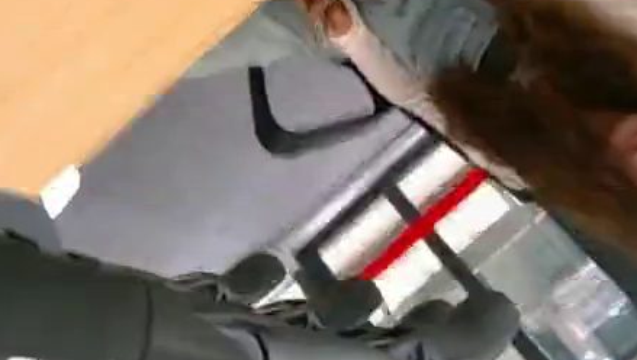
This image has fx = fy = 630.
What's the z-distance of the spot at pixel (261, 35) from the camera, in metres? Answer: 0.972 metres
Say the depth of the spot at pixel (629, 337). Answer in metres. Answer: 3.193 metres
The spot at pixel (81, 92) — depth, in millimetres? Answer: 580 millimetres
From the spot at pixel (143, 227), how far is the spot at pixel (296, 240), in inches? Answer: 52.3 inches
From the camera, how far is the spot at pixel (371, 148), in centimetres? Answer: 354.5 centimetres
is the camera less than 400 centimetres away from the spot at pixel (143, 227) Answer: Yes
